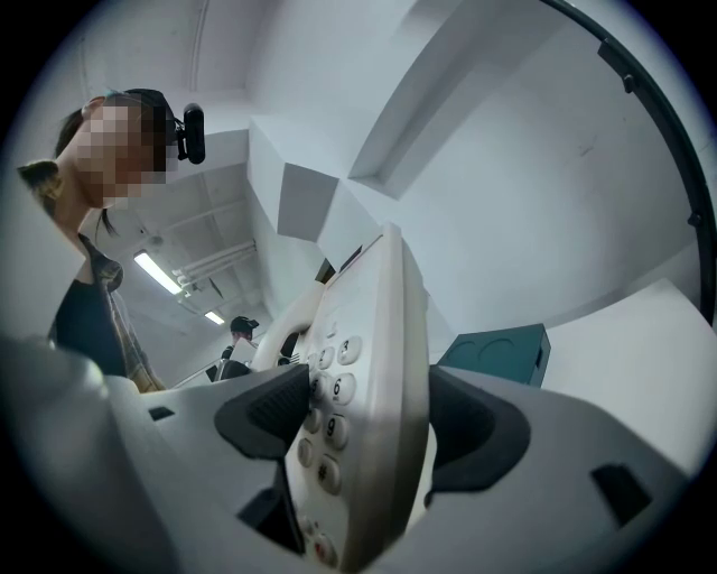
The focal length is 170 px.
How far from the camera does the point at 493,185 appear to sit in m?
0.363

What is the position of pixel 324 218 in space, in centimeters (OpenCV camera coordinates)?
(-14.8, -27.9, 68.3)

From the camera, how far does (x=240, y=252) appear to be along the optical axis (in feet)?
6.650

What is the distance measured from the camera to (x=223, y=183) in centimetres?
123.4

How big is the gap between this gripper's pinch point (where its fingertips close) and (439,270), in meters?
0.552

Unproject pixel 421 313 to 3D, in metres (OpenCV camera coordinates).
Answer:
(0.037, 0.018, 0.097)

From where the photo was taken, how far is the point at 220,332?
3450 millimetres

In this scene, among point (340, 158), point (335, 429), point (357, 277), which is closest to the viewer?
point (335, 429)

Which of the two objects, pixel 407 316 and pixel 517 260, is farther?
pixel 517 260

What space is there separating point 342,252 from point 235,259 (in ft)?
6.989

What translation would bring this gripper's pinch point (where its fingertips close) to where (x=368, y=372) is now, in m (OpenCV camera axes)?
(0.011, -0.014, -0.037)

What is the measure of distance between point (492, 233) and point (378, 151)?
455 millimetres

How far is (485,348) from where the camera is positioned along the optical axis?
0.311m

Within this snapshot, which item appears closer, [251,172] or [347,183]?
[347,183]

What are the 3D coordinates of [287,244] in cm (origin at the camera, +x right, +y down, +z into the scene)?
(-56.7, -30.7, 125.8)

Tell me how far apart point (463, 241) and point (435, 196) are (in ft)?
0.578

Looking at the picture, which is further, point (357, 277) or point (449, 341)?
point (449, 341)

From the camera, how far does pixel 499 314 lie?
19.55 inches

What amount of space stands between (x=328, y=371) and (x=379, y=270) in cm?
6.9

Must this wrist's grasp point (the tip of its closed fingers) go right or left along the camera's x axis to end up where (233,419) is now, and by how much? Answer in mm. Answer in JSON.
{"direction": "left", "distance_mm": 31}

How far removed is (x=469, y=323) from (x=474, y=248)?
0.293 m

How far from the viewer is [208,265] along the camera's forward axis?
68.22 inches

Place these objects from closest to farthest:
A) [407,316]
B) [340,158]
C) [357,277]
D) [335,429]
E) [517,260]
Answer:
[335,429], [407,316], [357,277], [517,260], [340,158]

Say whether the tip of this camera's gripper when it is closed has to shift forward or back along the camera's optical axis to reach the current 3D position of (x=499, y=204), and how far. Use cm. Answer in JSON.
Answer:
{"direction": "forward", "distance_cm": 26.9}

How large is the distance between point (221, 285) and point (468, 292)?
11.219ft

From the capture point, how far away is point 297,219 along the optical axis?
0.681 meters

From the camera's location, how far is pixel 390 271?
0.102 meters
